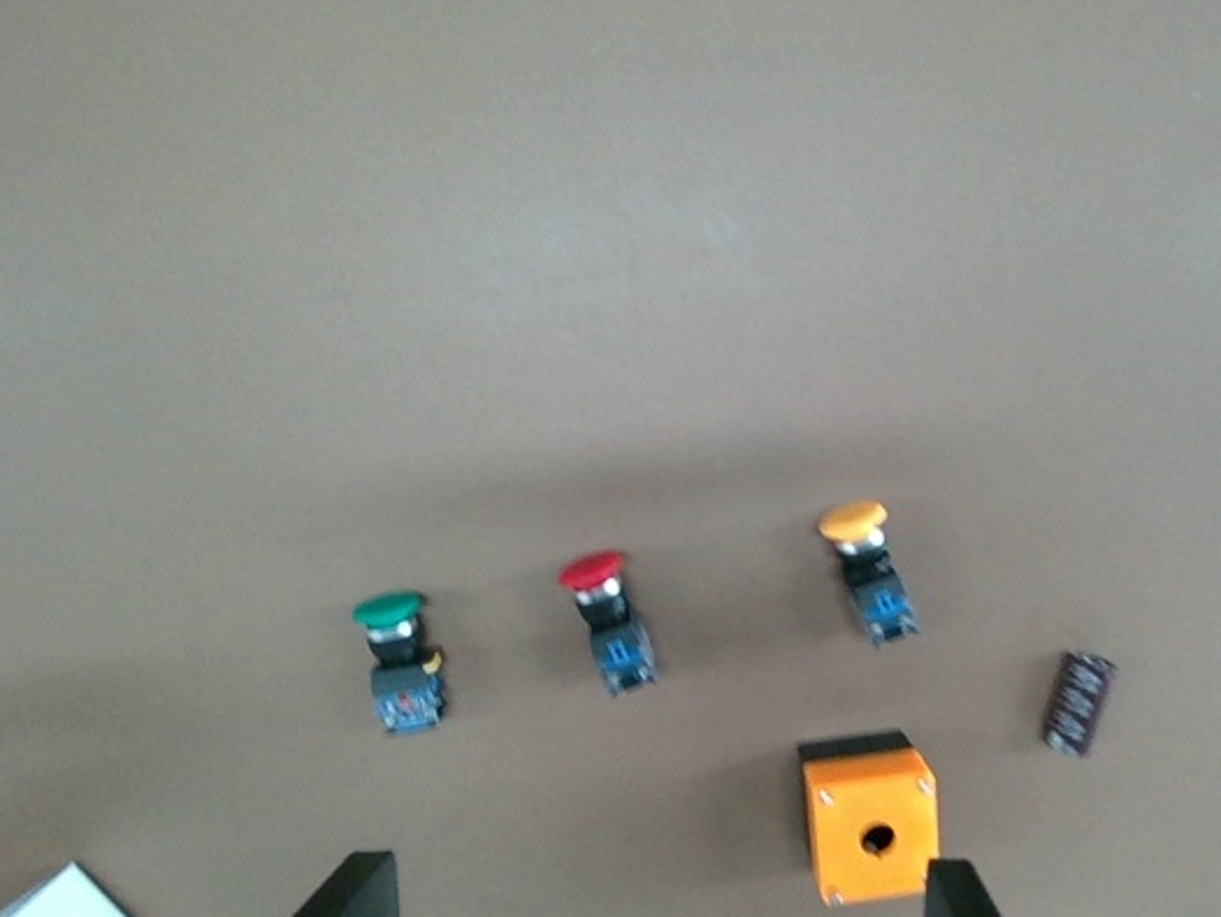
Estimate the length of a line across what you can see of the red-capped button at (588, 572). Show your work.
Physical size ≈ 3.7 cm
Endpoints: (565, 584), (624, 555)
Size in the image = √((624 − 565)² + (584 − 555)²) = 66 px
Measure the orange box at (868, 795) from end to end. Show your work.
Physical size ≈ 9.6 cm
Endpoints: (861, 738), (883, 896)
Size in the image = √((883 − 861)² + (896 − 738)²) = 160 px
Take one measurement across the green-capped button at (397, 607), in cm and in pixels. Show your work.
Physical size ≈ 3.8 cm
Endpoints: (356, 619), (423, 600)
Size in the image = √((423 − 356)² + (619 − 600)²) = 70 px
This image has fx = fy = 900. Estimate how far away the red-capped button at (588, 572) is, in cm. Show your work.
Depth = focal length × physical size ÷ size in the image = 900 × 3.7 ÷ 66 = 50.5 cm
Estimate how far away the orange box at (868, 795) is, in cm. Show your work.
Depth = focal length × physical size ÷ size in the image = 900 × 9.6 ÷ 160 = 54.0 cm
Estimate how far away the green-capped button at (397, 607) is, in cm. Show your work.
Depth = focal length × physical size ÷ size in the image = 900 × 3.8 ÷ 70 = 48.9 cm
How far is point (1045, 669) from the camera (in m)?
0.586
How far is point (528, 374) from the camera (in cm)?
51.4
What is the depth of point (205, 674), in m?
0.537
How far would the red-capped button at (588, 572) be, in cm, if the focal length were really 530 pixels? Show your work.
Depth = focal length × physical size ÷ size in the image = 530 × 3.7 ÷ 66 = 29.7 cm
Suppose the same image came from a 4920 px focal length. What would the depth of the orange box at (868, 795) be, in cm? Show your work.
Depth = focal length × physical size ÷ size in the image = 4920 × 9.6 ÷ 160 = 295.2 cm
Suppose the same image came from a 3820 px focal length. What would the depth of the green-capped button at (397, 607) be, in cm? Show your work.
Depth = focal length × physical size ÷ size in the image = 3820 × 3.8 ÷ 70 = 207.4 cm
